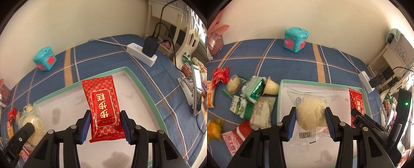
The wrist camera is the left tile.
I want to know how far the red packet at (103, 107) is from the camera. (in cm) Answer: Looks like 12.0 cm.
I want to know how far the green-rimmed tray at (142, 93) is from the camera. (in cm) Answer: Looks like 17.4 cm.
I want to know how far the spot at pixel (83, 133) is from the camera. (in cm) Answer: Looks like 7.2 cm.
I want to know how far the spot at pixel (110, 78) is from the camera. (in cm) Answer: Looks like 14.5 cm.
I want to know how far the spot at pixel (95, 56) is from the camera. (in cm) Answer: Looks like 26.7 cm.
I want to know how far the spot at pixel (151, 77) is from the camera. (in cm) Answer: Looks like 20.9 cm.
